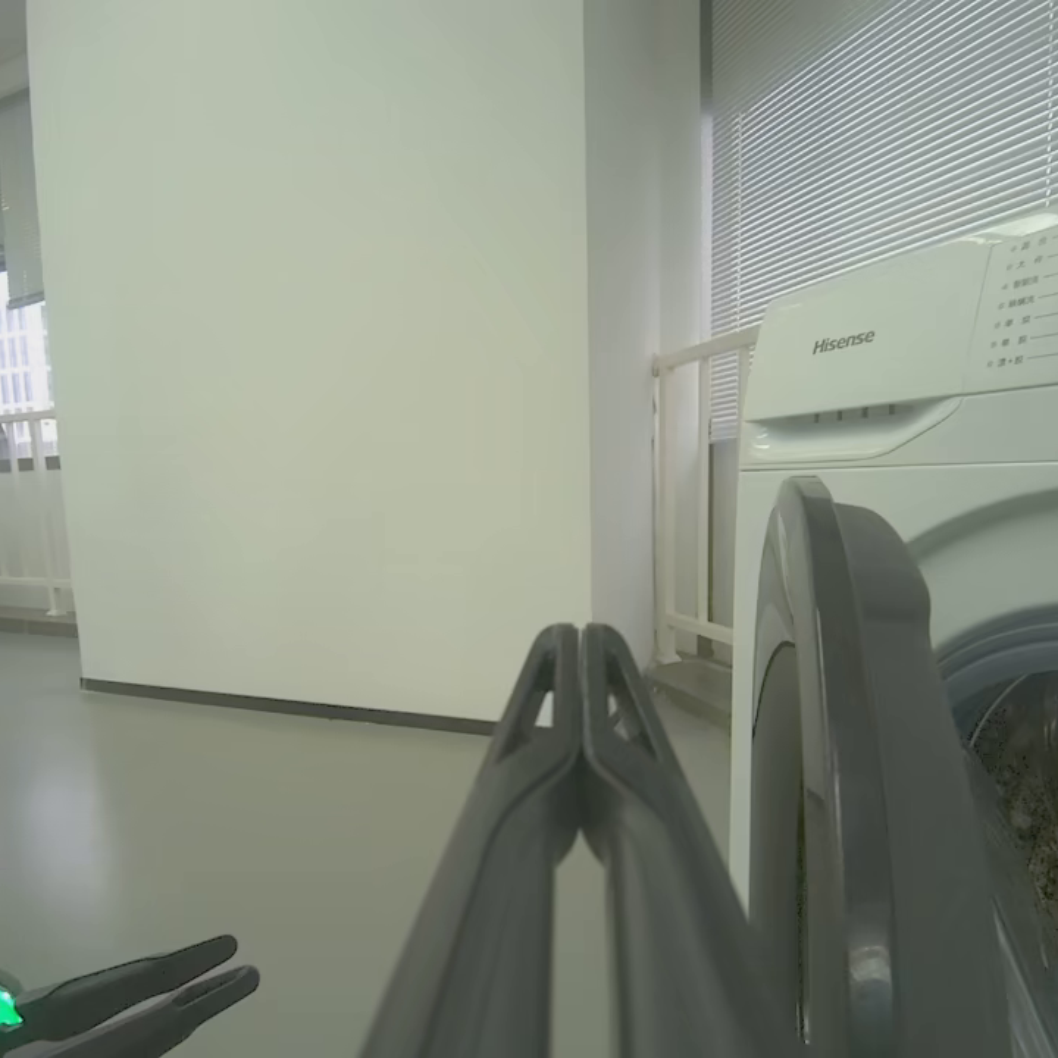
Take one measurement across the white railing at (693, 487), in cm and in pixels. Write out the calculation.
Real size ≈ 77.4 cm
Edges: (682, 632), (706, 341)
Apparent size = √((706 − 682)² + (632 − 341)²) = 292 px
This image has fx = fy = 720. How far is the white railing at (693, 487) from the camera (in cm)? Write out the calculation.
Depth = focal length × real size ÷ apparent size = 720 × 77.4 ÷ 292 = 190.8 cm
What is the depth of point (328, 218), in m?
1.77
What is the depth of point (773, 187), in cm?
169.9
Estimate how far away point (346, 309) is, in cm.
177.8
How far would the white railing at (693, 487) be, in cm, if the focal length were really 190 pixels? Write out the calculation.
Depth = focal length × real size ÷ apparent size = 190 × 77.4 ÷ 292 = 50.4 cm
